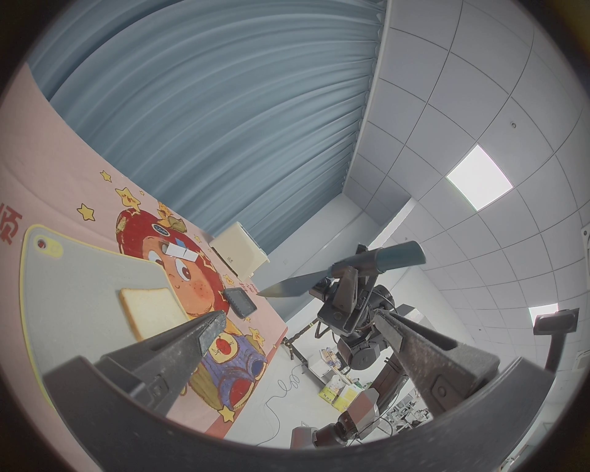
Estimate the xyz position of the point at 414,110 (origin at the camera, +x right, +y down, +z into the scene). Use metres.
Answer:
(1.275, -1.329, 1.153)

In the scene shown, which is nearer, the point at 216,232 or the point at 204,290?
the point at 204,290

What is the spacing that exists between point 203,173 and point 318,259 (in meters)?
2.46

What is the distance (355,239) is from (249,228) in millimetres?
2121

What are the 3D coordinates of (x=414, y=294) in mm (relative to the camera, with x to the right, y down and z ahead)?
(2388, 1172, 2623)

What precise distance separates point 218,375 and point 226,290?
278 millimetres

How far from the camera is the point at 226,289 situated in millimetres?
452

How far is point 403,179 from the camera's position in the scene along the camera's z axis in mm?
1940

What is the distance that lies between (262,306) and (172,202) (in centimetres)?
95.9

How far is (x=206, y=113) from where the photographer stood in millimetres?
691

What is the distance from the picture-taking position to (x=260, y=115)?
923 millimetres

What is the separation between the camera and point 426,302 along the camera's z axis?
2.54 m

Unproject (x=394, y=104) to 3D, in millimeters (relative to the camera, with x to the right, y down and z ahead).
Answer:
(1127, -1471, 1290)

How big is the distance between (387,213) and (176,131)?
3123 mm

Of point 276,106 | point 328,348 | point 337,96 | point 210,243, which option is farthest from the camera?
point 328,348

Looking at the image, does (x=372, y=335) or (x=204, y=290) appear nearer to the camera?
(x=372, y=335)

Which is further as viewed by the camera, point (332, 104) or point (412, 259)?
point (332, 104)

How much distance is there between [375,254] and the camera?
0.14 meters

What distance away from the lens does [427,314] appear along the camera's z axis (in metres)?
2.45

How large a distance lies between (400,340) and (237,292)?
0.54 meters

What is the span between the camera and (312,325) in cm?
251.6

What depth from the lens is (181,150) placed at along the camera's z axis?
0.76 metres

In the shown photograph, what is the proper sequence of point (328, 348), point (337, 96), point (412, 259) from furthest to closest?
point (328, 348)
point (337, 96)
point (412, 259)
